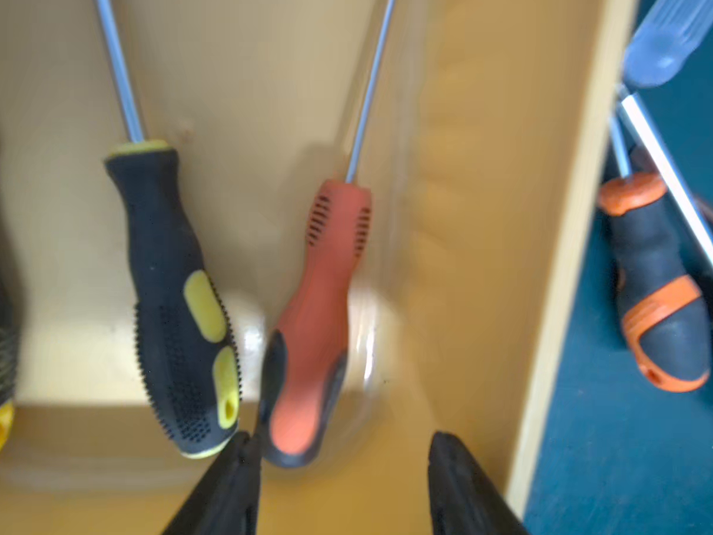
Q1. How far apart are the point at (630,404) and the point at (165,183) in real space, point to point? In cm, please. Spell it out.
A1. Twenty centimetres.

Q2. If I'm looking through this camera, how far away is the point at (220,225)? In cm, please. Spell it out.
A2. Twelve centimetres.

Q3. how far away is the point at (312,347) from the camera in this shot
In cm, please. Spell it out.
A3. Twelve centimetres.

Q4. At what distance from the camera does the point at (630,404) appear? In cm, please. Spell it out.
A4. Eighteen centimetres.

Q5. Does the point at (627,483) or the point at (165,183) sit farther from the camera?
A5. The point at (627,483).

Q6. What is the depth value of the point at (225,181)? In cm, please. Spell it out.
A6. Twelve centimetres.

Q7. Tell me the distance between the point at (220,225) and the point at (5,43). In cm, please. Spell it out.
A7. Seven centimetres.

